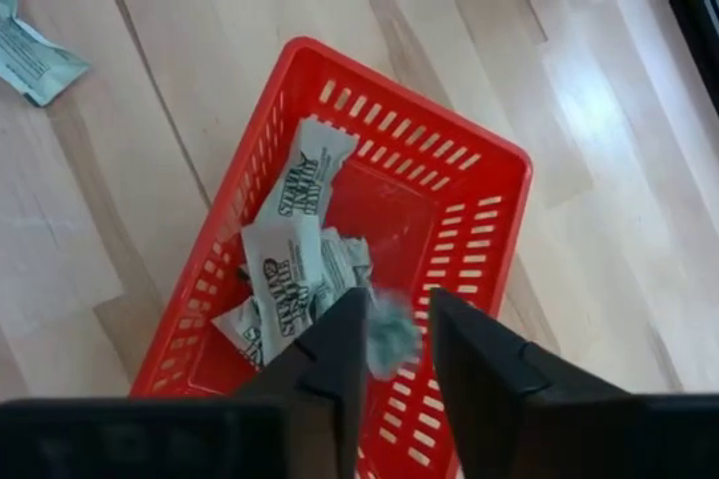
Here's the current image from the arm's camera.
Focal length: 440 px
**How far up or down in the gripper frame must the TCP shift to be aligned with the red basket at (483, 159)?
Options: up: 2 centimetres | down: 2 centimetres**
up: 2 centimetres

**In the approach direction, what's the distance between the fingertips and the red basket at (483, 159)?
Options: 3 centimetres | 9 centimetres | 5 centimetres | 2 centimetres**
9 centimetres

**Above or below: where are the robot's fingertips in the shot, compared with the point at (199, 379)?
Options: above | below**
above

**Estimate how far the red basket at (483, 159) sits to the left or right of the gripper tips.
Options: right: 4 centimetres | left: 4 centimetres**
right: 4 centimetres

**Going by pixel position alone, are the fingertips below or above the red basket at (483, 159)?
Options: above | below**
below

